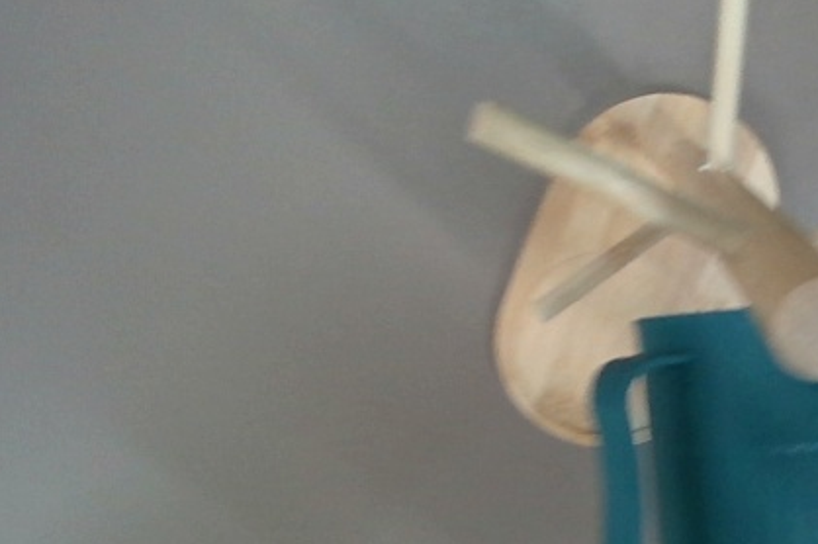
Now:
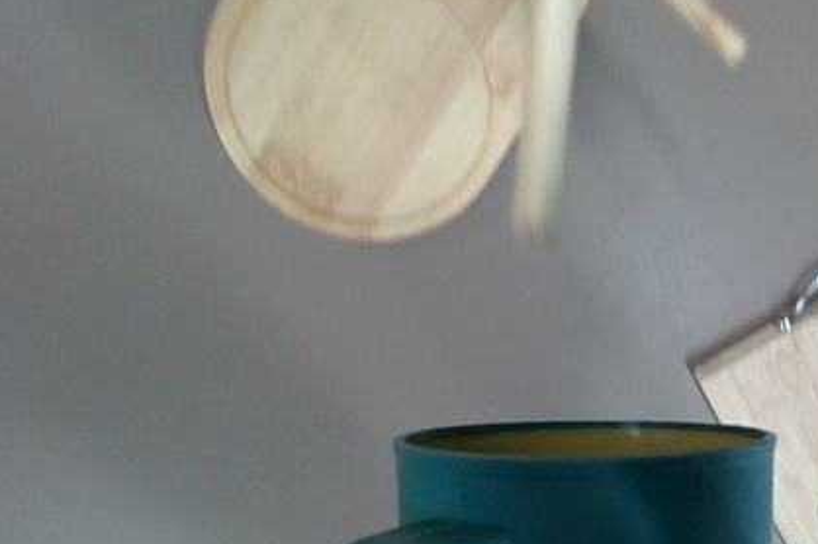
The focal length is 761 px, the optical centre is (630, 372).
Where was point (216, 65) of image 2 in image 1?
[503, 345]
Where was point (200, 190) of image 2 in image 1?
[499, 431]
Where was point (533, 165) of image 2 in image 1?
hidden
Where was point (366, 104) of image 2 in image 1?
[612, 348]
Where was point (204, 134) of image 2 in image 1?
[498, 391]
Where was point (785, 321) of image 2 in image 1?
out of view
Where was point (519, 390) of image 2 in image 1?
out of view
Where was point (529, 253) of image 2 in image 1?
hidden
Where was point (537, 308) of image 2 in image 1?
hidden
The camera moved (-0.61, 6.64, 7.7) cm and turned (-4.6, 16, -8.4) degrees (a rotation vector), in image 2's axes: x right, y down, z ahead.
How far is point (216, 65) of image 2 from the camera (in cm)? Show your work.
Match in image 1: (503, 345)
Lens distortion: small
Corrected for the turn = (503, 345) rotated by (4.6, -16, 8.4) degrees = (277, 241)
Parallax in y = 241 - 65 = 176 px
Pixels from centre = 241 - 372 = -131 px
Depth = (focal length × move down - pixels from centre × move ahead) / parallax = (761 × 6.64 - (-131) × 7.7) / 176 = (5053.04 - (-1008.7)) / 176 = 6061.74 / 176 = 34.4 cm
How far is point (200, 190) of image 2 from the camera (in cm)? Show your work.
Match in image 1: (499, 431)
Lens distortion: small
Corrected for the turn = (499, 431) rotated by (4.6, -16, 8.4) degrees = (260, 334)
Parallax in y = 334 - 190 = 144 px
Pixels from centre = 334 - 372 = -38 px
Depth = (focal length × move down - pixels from centre × move ahead) / parallax = (761 × 6.64 - (-38) × 7.7) / 144 = (5053.04 - (-292.6)) / 144 = 5345.64 / 144 = 37.1 cm
